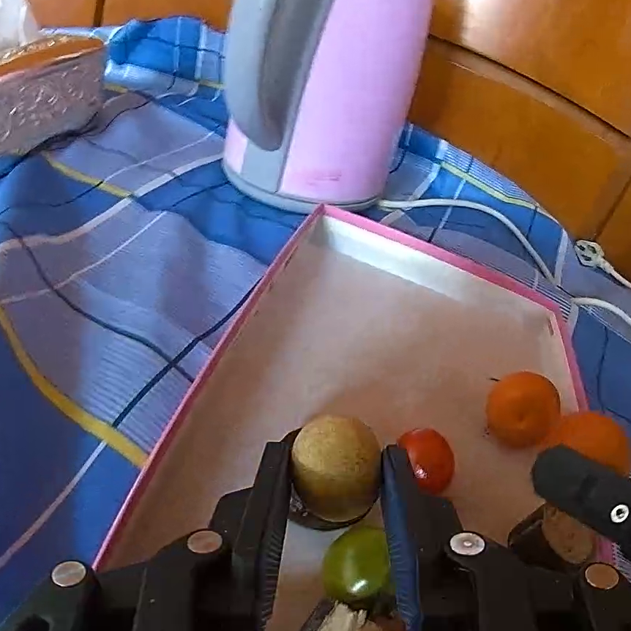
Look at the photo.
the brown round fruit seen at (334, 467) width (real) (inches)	1
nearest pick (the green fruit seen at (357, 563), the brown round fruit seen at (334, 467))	brown round fruit
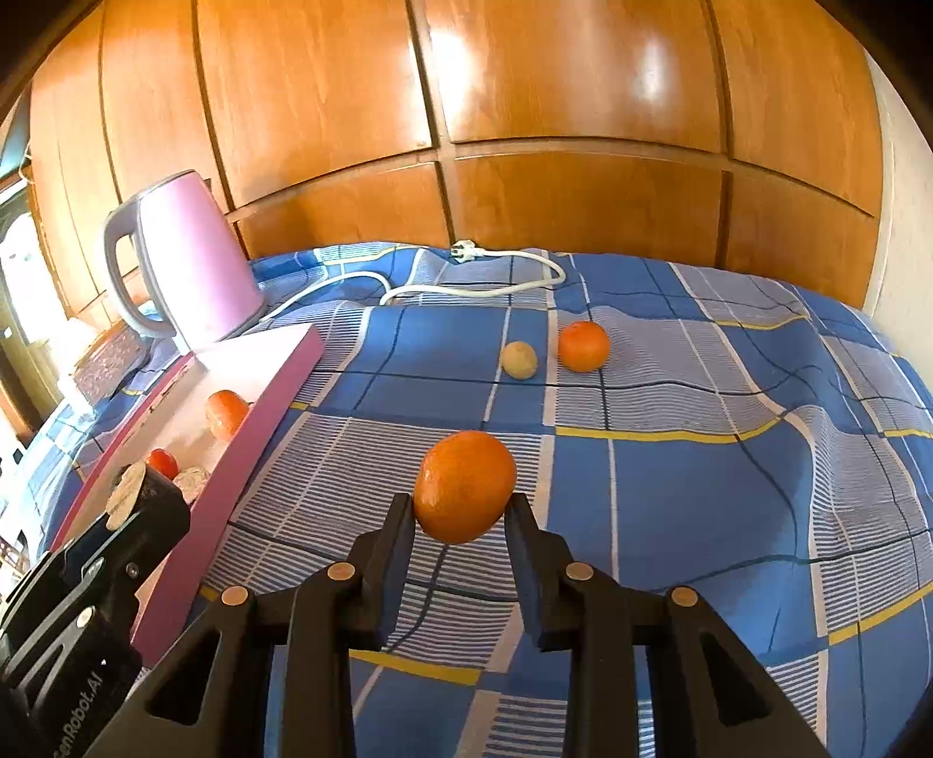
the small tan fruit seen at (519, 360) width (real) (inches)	1
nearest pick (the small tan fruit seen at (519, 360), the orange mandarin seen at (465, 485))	orange mandarin
